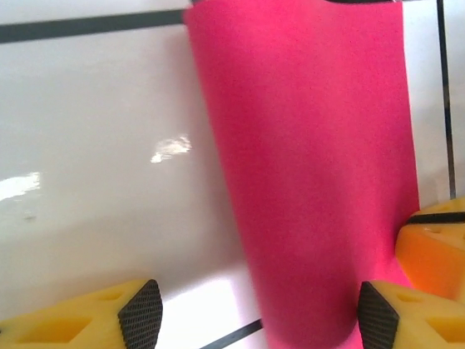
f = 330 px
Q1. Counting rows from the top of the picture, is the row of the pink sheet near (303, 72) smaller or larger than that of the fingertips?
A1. smaller

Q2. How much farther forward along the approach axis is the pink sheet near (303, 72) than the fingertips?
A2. 3 cm

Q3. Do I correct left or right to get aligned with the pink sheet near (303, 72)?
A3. right

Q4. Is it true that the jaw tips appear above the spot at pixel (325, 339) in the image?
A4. yes

